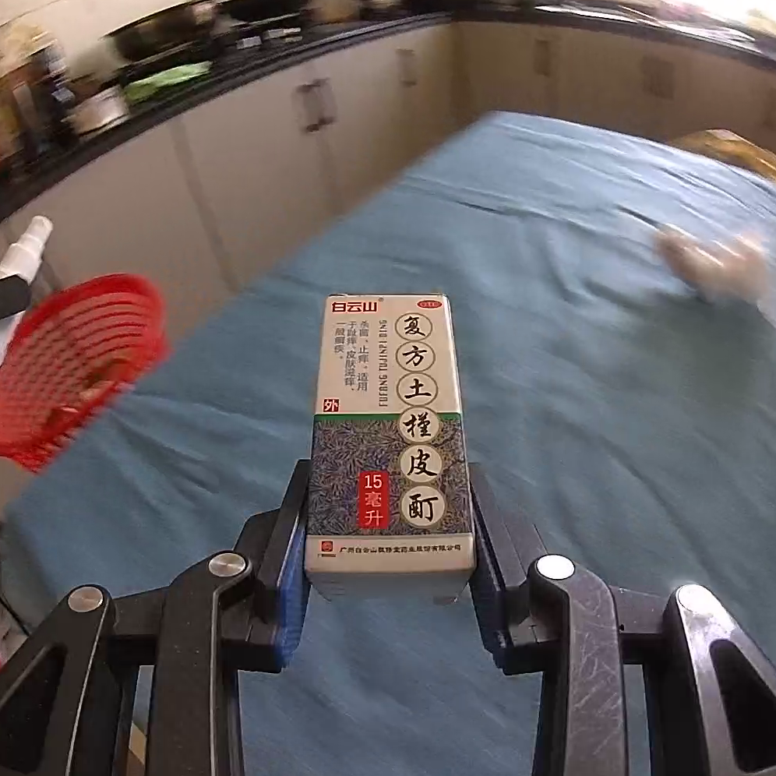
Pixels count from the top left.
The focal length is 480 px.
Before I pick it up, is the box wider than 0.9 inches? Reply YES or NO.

YES

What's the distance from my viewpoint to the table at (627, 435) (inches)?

Maybe 8.8 inches.

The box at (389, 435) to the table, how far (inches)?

Close to 6.9 inches.

